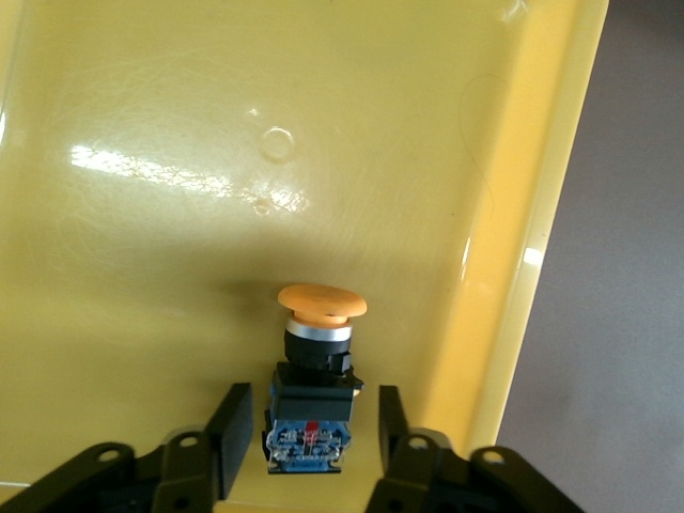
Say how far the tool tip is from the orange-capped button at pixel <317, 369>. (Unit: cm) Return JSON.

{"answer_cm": 1.7}

